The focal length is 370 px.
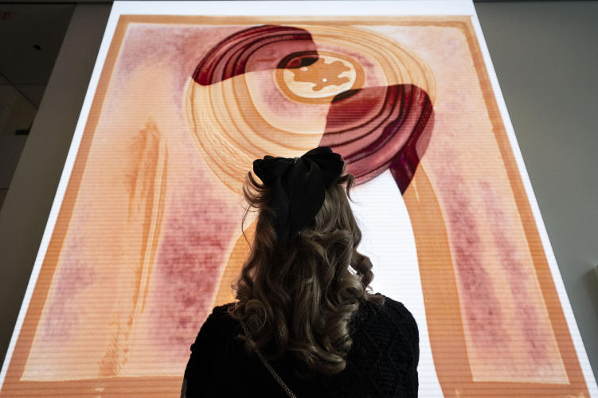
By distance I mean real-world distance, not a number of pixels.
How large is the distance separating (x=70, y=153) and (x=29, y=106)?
2570mm

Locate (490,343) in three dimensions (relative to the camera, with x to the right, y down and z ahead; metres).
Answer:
(0.95, 0.71, 1.90)

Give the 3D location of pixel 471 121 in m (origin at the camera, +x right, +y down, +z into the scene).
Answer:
(1.10, -0.50, 2.37)

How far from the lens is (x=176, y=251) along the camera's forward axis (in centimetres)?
202

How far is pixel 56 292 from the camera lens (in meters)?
1.92

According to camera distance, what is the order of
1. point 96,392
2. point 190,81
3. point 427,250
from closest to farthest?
point 96,392
point 427,250
point 190,81

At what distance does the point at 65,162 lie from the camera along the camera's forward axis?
2.20 m

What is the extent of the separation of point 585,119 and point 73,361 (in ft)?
11.2

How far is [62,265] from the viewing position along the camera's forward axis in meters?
1.97

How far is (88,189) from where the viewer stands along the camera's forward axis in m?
2.14

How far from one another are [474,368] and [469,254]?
1.86 feet

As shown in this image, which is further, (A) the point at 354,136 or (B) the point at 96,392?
(A) the point at 354,136

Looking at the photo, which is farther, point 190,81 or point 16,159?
point 16,159

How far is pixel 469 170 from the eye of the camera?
2254mm

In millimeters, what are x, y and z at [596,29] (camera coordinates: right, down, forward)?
(2275, -1310, 2854)

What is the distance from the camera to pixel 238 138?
89.4 inches

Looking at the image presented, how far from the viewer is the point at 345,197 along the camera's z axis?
858 mm

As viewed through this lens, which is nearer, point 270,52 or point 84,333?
point 84,333

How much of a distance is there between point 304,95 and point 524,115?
4.91 feet

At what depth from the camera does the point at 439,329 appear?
192cm

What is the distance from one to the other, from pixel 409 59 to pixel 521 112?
83cm

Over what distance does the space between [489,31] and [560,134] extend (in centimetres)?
95

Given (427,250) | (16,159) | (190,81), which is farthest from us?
(16,159)
